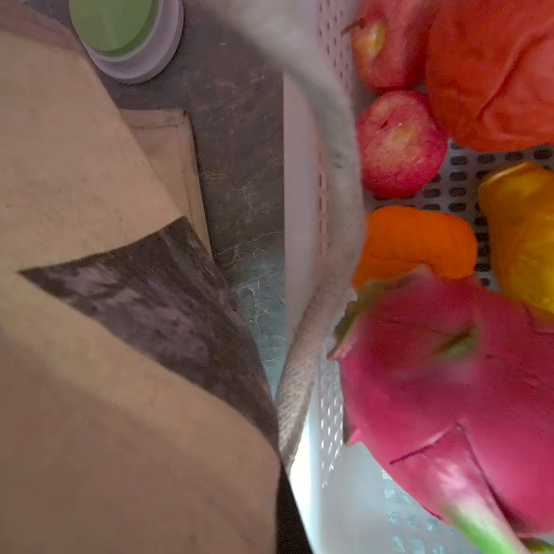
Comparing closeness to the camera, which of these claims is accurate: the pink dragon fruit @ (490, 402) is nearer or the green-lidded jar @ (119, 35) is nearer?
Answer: The pink dragon fruit is nearer
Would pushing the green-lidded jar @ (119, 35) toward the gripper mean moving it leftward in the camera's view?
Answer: No
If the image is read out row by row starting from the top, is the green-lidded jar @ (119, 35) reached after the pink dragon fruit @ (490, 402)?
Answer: No
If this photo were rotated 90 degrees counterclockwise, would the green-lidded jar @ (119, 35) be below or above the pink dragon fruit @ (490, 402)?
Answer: Below
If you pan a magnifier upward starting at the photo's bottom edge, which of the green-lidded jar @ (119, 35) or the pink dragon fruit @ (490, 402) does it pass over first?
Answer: The pink dragon fruit
